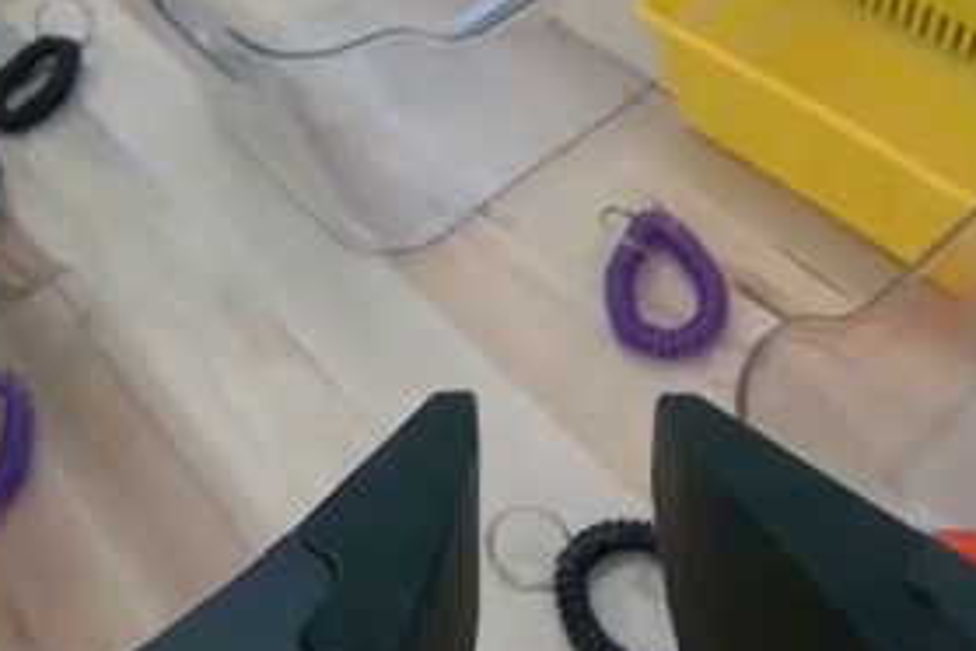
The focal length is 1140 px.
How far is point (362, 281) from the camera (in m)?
0.407
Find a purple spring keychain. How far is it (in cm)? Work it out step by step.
Pixel: (659, 232)
Opposite edges: (606, 285), (725, 285)
Size in the image = 725 - 606 = 119 px
Physical size ≈ 3.9 cm
Distance from the camera = focal length × physical size / size in the image = 1140 × 3.9 / 119 = 37.4 cm
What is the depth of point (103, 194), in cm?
45.7
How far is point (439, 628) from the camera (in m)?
0.072
